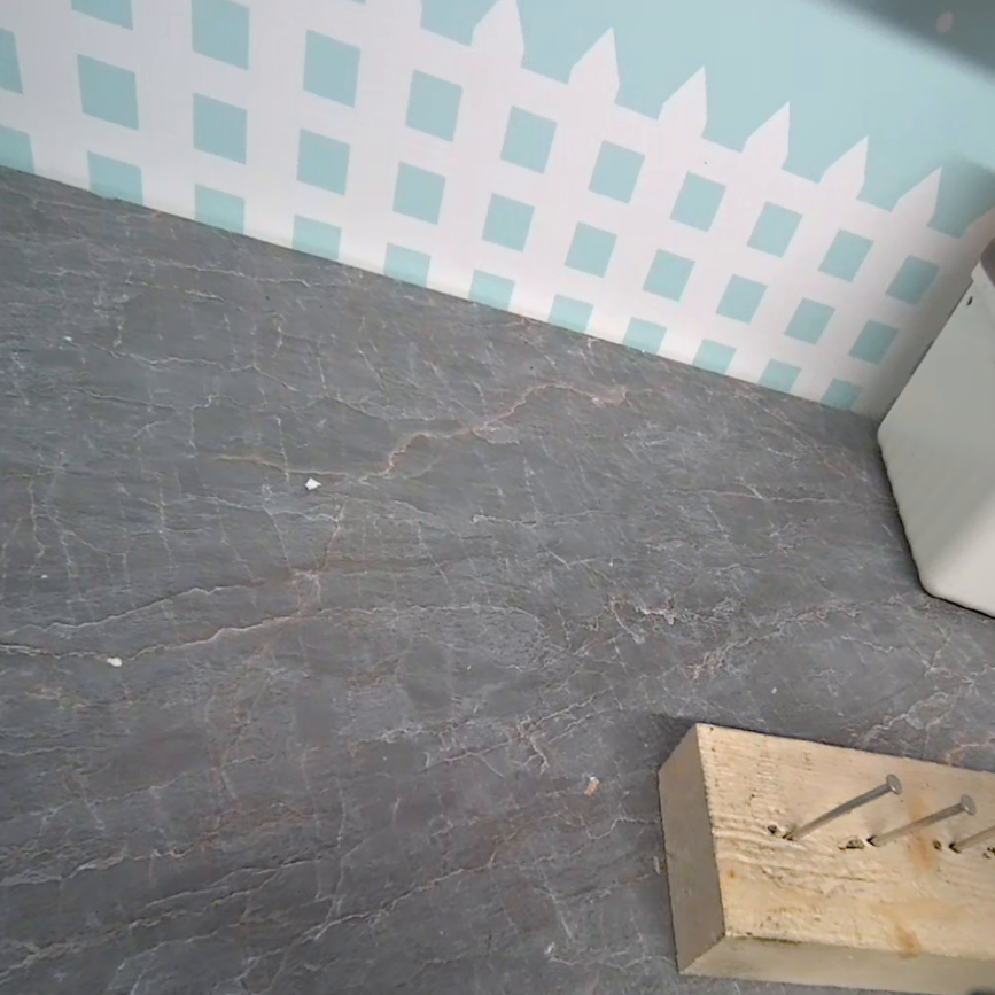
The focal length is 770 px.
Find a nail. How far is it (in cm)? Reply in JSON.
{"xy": [893, 788], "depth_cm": 29.0}
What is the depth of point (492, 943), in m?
0.27
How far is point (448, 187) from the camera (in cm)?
49.4
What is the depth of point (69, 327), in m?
0.38
